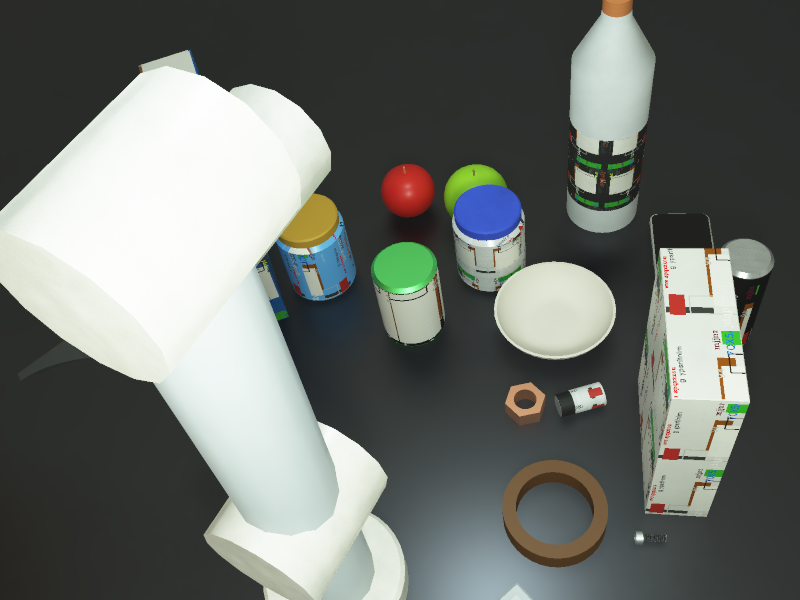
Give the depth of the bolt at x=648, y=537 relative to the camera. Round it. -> about 83 centimeters
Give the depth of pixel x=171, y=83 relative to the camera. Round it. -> about 41 centimeters
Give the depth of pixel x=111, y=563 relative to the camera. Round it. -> about 90 centimeters
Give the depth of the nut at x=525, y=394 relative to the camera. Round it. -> about 95 centimeters
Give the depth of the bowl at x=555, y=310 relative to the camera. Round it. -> about 101 centimeters
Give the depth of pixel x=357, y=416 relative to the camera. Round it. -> about 97 centimeters
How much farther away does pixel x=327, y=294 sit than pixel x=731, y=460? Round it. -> about 18 centimeters
